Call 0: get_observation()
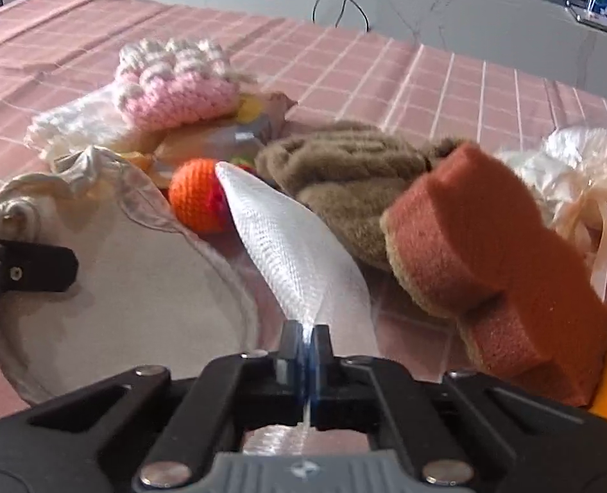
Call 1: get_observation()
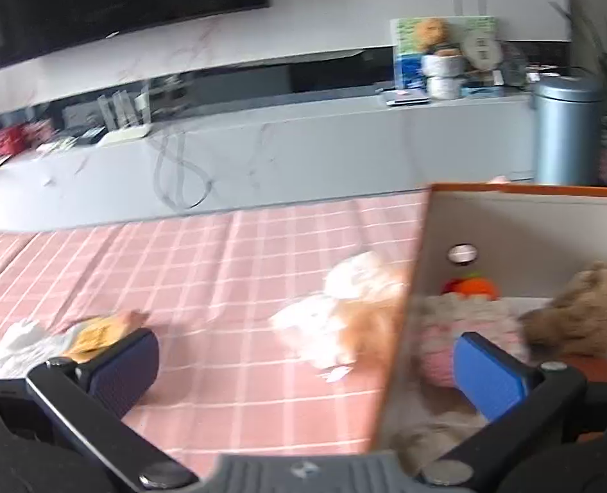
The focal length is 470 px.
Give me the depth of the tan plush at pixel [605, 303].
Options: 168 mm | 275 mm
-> 275 mm
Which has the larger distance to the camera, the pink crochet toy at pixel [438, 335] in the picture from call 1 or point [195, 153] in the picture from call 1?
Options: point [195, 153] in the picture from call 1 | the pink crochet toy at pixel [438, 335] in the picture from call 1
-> point [195, 153] in the picture from call 1
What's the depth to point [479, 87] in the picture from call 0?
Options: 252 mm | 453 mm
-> 453 mm
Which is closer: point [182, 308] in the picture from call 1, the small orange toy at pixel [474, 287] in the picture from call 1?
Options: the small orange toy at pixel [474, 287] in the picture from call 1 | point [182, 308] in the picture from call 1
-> the small orange toy at pixel [474, 287] in the picture from call 1
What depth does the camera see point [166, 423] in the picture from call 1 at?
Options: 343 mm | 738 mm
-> 343 mm
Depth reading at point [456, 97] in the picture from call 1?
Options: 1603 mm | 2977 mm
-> 1603 mm
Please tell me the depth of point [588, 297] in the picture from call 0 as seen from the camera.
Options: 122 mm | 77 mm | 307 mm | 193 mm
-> 193 mm
